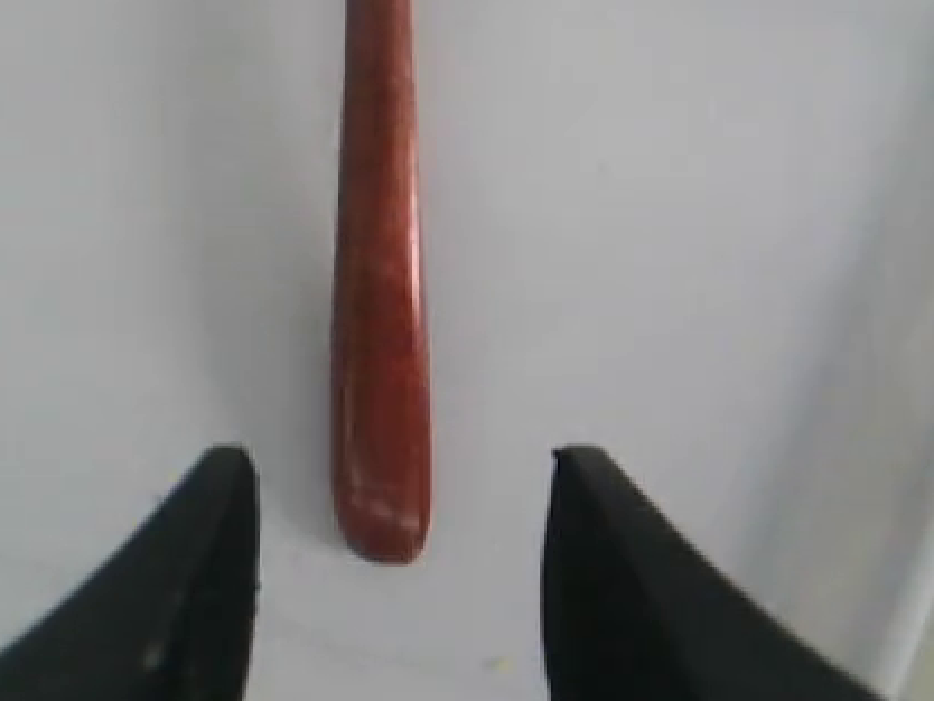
how much further forward from the gripper tips to the tray at <41, 191> Answer: about 5.7 cm
vertical distance from gripper axis to the tray at <41, 191> (end-effector frame)? Answer: 1.9 cm up
Check whether the tray at <41, 191> lies right of the TCP. True or false? Answer: false
